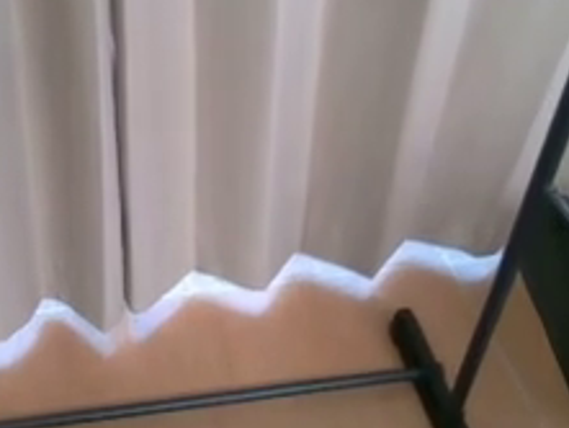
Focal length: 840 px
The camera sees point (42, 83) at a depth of 40.3 inches.
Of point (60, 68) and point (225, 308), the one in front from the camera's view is point (60, 68).
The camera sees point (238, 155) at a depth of 46.3 inches.
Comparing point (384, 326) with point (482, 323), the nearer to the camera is point (482, 323).
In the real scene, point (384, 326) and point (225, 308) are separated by 10.0 inches, point to point.
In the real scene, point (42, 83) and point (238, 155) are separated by 11.4 inches, point to point.
